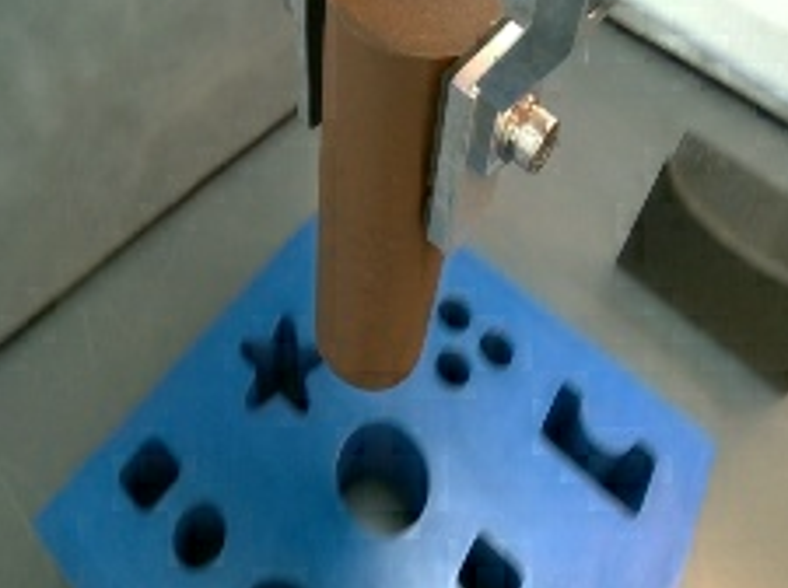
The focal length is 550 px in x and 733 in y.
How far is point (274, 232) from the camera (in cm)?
39.3
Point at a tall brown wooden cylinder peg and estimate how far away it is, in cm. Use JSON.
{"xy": [401, 8], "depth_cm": 12.4}
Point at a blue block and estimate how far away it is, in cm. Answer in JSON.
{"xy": [548, 498], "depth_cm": 25.4}
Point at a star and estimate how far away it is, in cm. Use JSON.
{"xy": [281, 365], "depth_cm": 30.6}
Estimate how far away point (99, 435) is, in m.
0.31
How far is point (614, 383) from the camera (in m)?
0.29
